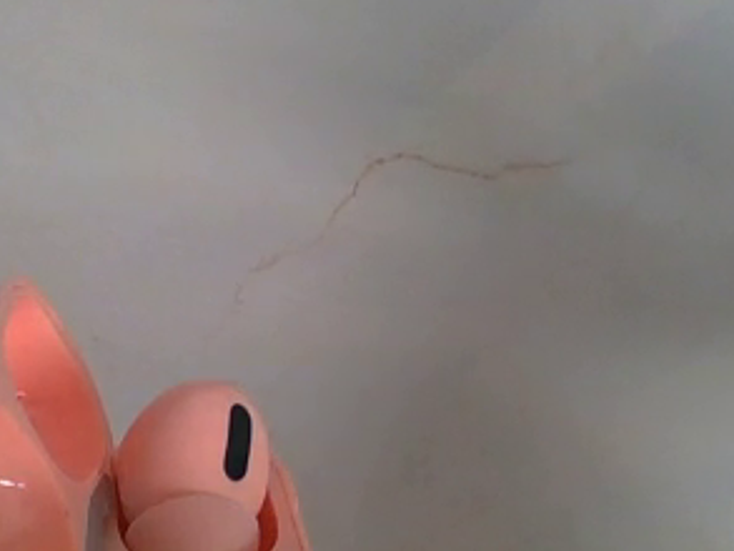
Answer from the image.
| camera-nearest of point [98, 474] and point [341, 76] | point [98, 474] |
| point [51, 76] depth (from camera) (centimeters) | 21.4 |
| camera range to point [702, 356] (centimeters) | 30.4 |
